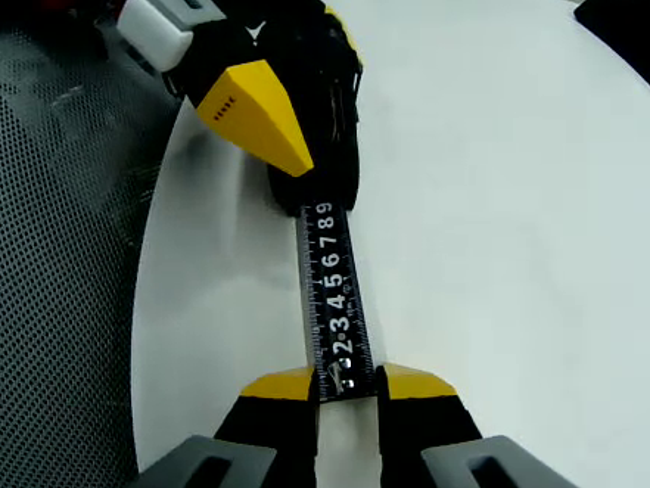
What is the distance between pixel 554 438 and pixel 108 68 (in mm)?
374

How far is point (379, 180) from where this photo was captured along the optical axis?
0.570ft

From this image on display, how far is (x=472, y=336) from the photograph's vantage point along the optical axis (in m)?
0.13

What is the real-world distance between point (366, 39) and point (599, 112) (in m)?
0.24

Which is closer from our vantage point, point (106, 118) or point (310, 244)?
point (310, 244)

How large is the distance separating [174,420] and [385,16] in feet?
1.29

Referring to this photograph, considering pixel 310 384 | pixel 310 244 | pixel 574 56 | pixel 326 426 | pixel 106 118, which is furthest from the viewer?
pixel 574 56

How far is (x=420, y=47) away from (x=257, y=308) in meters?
0.26

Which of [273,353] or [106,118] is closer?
[273,353]

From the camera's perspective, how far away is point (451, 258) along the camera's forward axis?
148 millimetres

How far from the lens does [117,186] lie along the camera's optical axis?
18.7cm

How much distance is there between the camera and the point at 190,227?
0.572ft

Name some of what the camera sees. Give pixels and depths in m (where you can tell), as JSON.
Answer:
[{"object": "mesh chair", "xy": [5, 273]}, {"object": "case", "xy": [325, 109], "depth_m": 0.119}]

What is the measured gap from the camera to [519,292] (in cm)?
13.5

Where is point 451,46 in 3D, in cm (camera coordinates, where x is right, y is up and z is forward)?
(11.9, 18.6, 23.5)

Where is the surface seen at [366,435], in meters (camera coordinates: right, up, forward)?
(0.017, -0.084, 0.117)

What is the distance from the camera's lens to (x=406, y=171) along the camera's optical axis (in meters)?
0.17

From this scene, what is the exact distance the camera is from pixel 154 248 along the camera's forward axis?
17.1 cm
